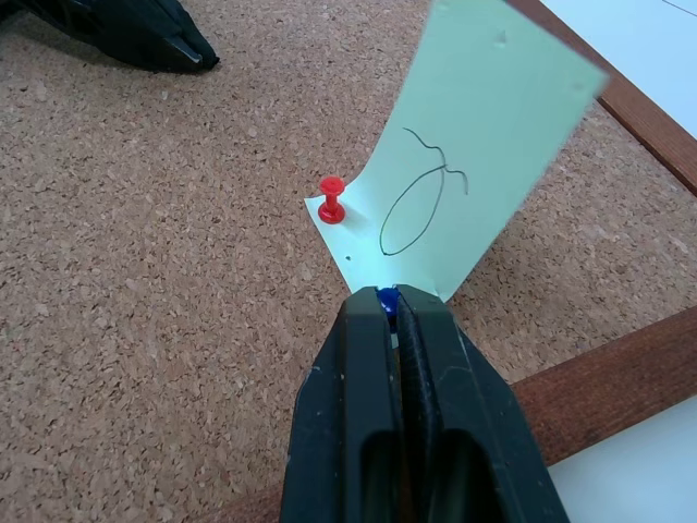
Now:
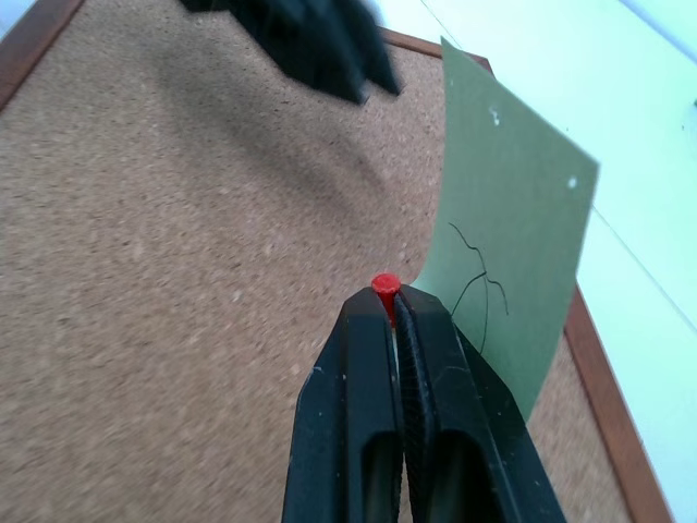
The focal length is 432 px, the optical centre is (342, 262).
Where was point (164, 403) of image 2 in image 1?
[126, 197]
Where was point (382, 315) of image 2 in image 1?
on the gripper
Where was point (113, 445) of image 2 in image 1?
[88, 242]
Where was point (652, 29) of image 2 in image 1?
out of view
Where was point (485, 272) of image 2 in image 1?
moved
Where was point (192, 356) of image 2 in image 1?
[139, 154]
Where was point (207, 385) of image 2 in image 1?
[164, 170]
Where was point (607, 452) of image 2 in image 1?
[601, 104]
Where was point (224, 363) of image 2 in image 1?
[175, 149]
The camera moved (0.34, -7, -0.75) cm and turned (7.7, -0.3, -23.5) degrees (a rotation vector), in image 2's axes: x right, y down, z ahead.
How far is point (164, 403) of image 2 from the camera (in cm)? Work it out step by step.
In image 1: (126, 197)
Lens distortion: small
With the camera's turn undone = (126, 197) rotated by (-7.7, 0.3, 23.5) degrees = (165, 176)
Parallax in y = 176 − 403 = -227 px
Pixels from centre = 176 − 262 = -86 px
Depth = (focal length × move down − pixels from centre × move ahead) ÷ parallax = (432 × (-7) − (-86) × (-0.75)) ÷ (-227) = (-3024 − 64.5) ÷ (-227) = -3088.5 ÷ (-227) = 13.6 cm
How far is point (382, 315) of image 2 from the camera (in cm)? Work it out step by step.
In image 1: it moves with the camera, so can't triangulate
Depth by eye ≈ 8.0 cm
